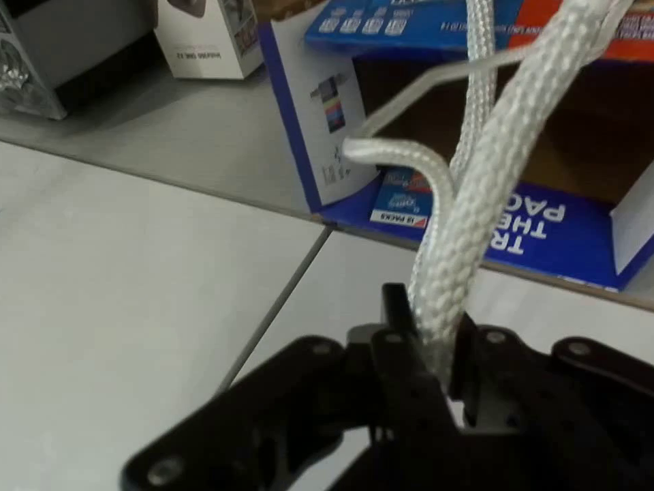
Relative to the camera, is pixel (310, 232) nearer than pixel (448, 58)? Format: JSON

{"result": false}

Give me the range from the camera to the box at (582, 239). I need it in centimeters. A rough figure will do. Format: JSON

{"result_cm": 36}

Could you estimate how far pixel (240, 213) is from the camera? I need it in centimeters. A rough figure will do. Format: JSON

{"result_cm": 44}

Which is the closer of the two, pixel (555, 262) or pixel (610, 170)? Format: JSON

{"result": "pixel (555, 262)"}

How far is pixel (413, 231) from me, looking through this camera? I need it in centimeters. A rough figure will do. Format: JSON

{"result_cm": 38}

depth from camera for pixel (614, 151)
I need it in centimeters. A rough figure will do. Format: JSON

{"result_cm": 42}

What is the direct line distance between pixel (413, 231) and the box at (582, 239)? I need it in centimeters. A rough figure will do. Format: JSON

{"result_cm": 12}

